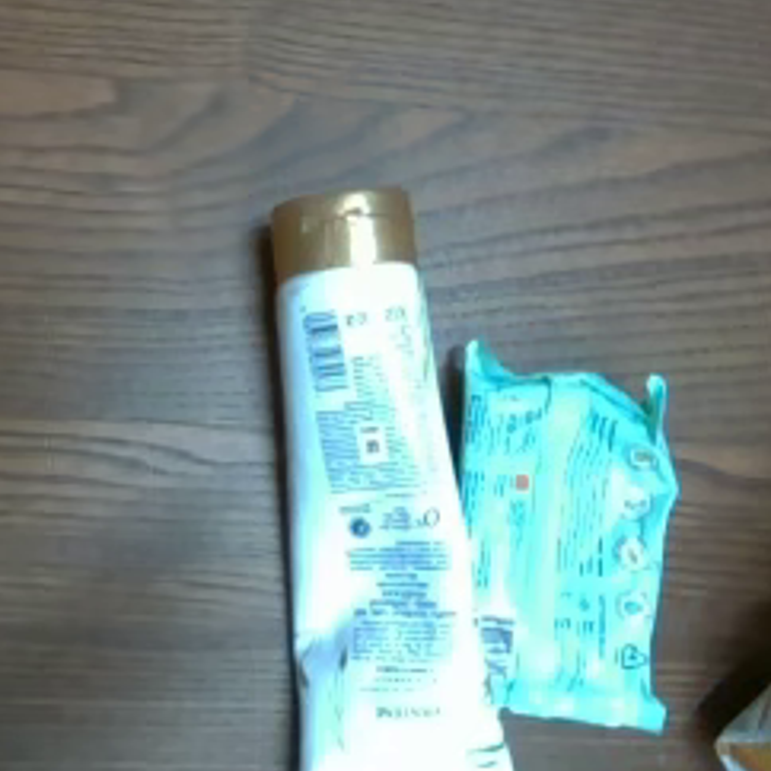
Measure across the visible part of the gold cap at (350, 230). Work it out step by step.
True span ~ 4.6 cm
Opposite edges: (273, 242), (412, 222)
Span in pixels = sqrt((412 - 273)**2 + (242 - 222)**2) = 140 px
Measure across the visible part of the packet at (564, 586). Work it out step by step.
True span ~ 11.9 cm
Opposite edges: (561, 719), (571, 375)
Span in pixels = sqrt((571 - 561)**2 + (719 - 375)**2) = 344 px
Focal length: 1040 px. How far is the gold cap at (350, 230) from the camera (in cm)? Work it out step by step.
Distance from the camera = focal length * true span / span in pixels = 1040 * 4.6 / 140 = 34.2 cm
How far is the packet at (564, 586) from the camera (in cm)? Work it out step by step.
Distance from the camera = focal length * true span / span in pixels = 1040 * 11.9 / 344 = 36.0 cm
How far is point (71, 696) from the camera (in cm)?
35.9
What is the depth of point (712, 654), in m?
0.388
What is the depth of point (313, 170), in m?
0.376
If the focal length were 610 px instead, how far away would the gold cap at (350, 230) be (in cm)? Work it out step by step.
Distance from the camera = focal length * true span / span in pixels = 610 * 4.6 / 140 = 20.0 cm
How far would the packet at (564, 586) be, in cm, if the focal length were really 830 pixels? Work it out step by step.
Distance from the camera = focal length * true span / span in pixels = 830 * 11.9 / 344 = 28.7 cm
